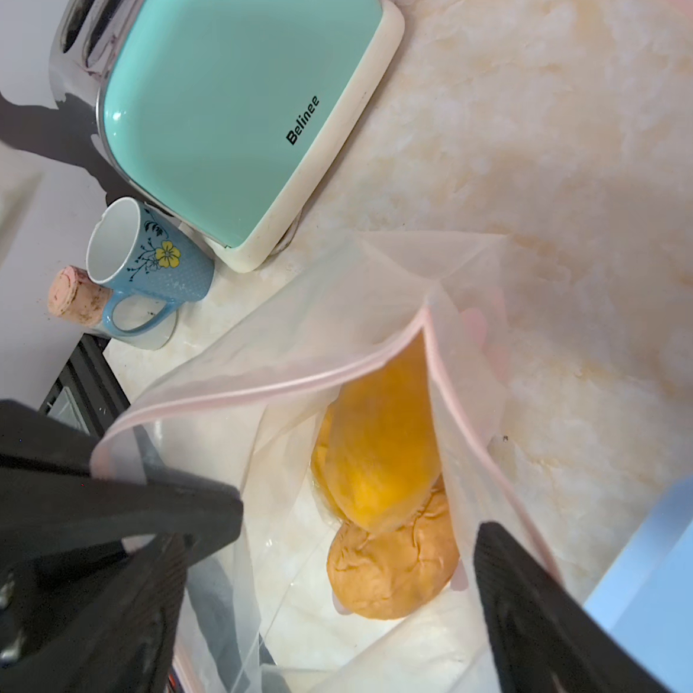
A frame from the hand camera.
Left or right: where is the flowered blue mug relative to the jaws?

left

How much does the wrist need to advance for the fingertips to be even with the flowered blue mug? Give it in inches.

11.1 in

